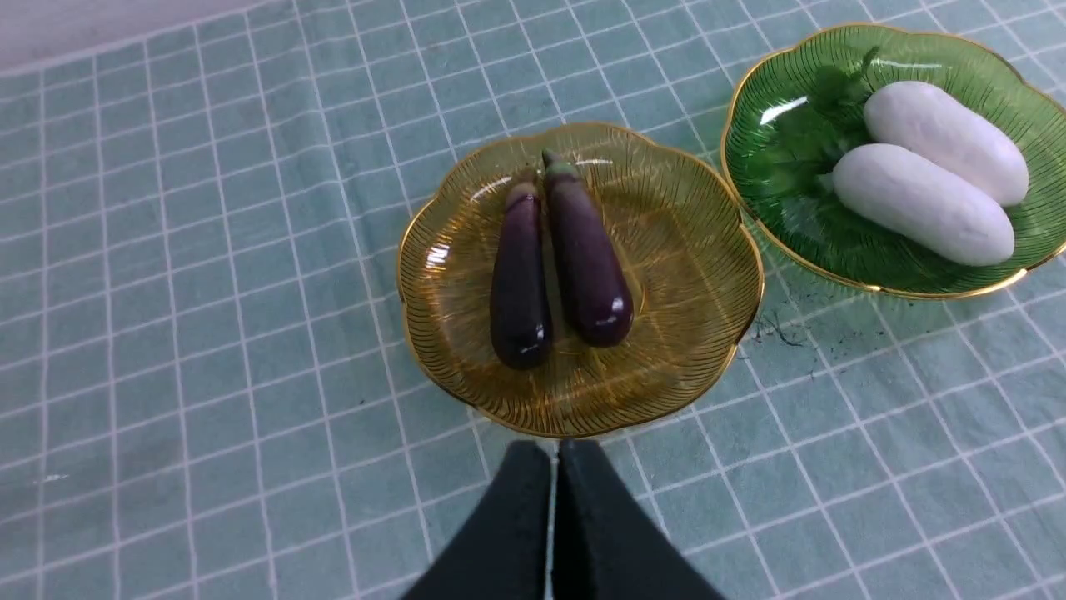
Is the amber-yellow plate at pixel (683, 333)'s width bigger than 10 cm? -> Yes
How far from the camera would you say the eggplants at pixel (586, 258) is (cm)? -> 50.4 cm
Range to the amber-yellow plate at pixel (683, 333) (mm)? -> 520 mm
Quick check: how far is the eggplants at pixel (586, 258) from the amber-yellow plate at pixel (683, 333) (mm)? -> 86 mm
